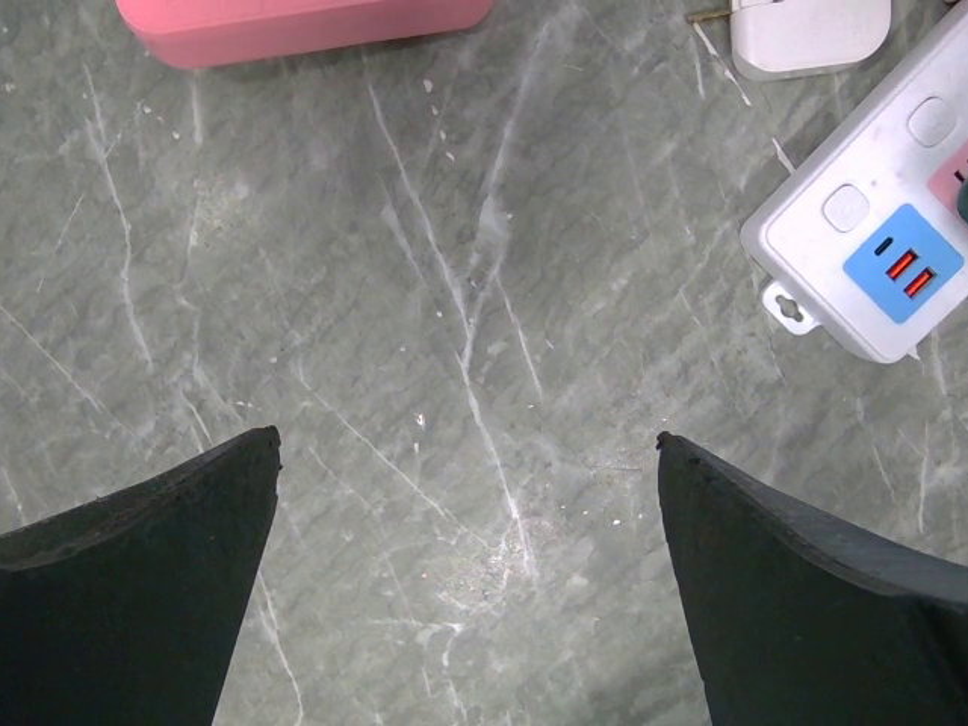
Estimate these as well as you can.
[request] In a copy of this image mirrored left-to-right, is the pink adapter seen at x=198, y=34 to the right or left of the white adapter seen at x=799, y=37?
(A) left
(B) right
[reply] (B)
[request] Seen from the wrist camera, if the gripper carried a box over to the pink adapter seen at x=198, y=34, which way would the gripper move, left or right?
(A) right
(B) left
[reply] (B)
